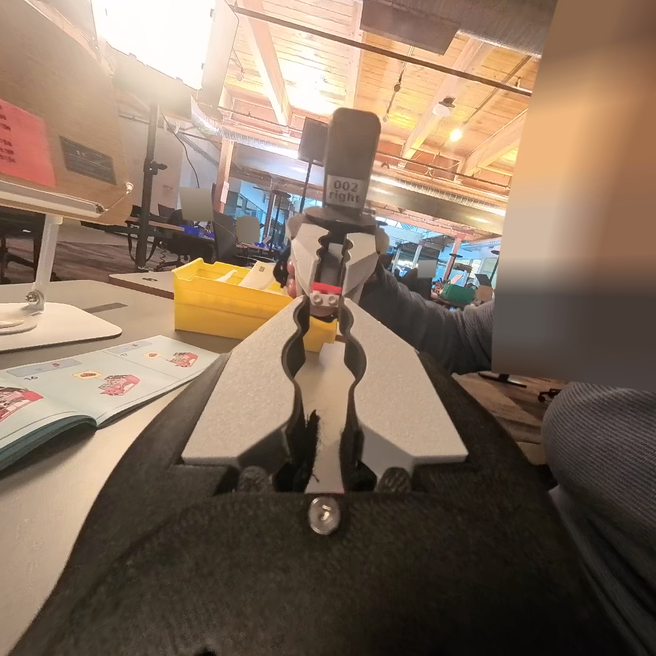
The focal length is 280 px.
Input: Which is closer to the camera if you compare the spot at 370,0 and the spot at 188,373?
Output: the spot at 188,373
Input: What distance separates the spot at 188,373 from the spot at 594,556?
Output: 45.1 centimetres
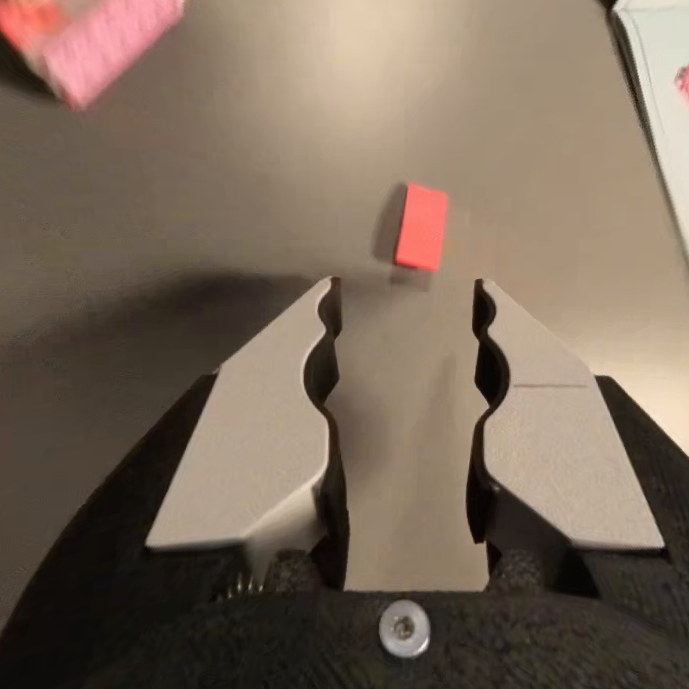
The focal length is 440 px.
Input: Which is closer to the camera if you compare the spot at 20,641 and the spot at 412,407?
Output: the spot at 20,641
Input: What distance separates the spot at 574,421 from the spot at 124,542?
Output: 7.5 centimetres
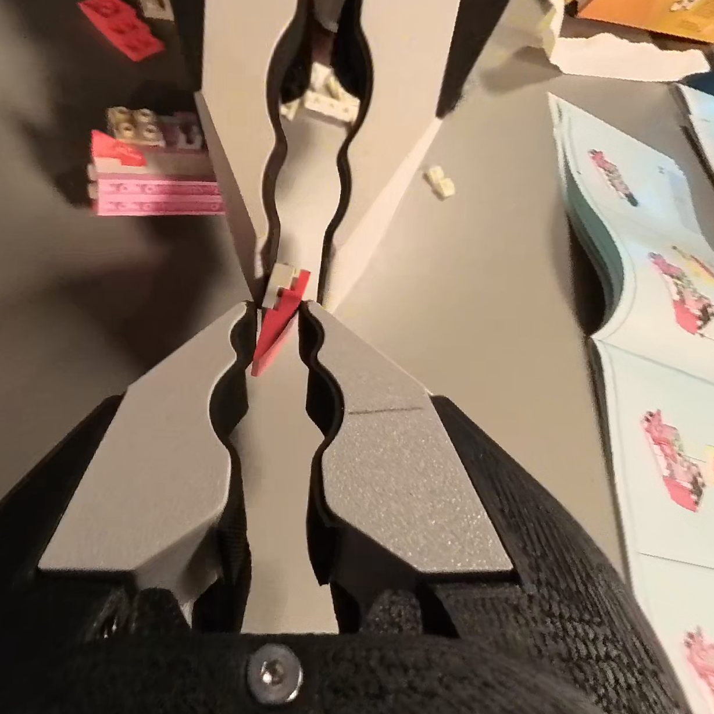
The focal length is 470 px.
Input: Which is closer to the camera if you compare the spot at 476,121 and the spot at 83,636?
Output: the spot at 83,636
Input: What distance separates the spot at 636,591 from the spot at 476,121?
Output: 25.0 centimetres
